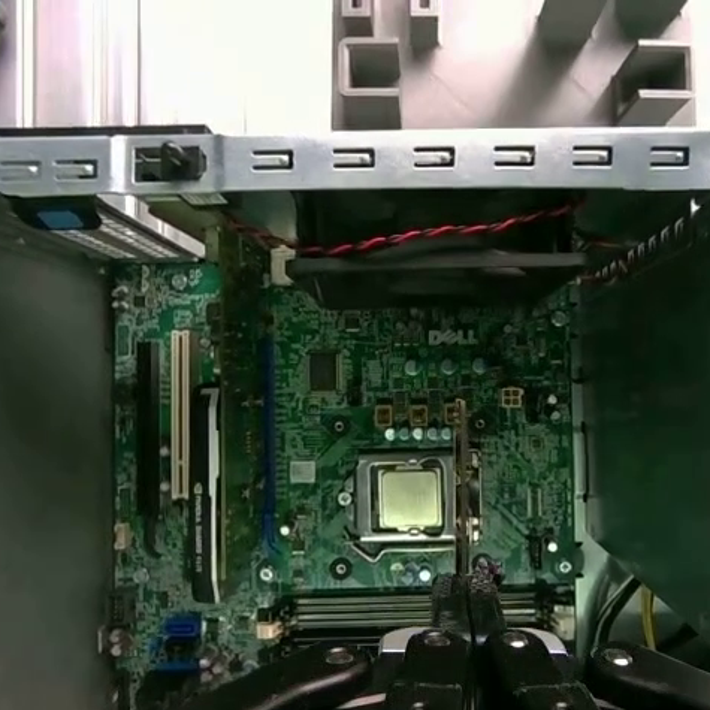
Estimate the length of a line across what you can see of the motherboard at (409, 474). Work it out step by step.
Real size ≈ 24.3 cm
Opposite edges: (115, 474), (571, 474)
Size in pixels = 571 - 115 = 456 px
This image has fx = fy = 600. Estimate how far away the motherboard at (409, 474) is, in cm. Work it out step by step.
Depth = focal length · real size / size in pixels = 600 · 24.3 / 456 = 32.0 cm
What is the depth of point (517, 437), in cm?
31.8
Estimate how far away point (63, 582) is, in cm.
27.0
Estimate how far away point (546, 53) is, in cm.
33.3
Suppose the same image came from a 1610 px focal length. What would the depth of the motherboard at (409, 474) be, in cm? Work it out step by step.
Depth = focal length · real size / size in pixels = 1610 · 24.3 / 456 = 85.8 cm
